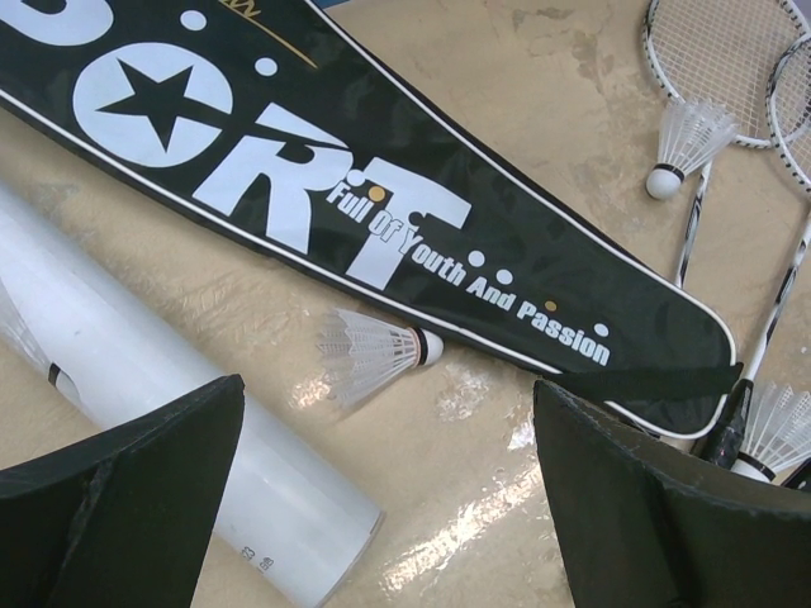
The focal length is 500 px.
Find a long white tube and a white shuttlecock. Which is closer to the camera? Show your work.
Long white tube: at (297, 519), depth: about 24.7 cm
White shuttlecock: at (368, 351), depth: about 29.4 cm
Comparison: 24.7 < 29.4
Closer to the camera: long white tube
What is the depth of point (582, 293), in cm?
35.7
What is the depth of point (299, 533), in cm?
24.5
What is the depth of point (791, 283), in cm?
41.0
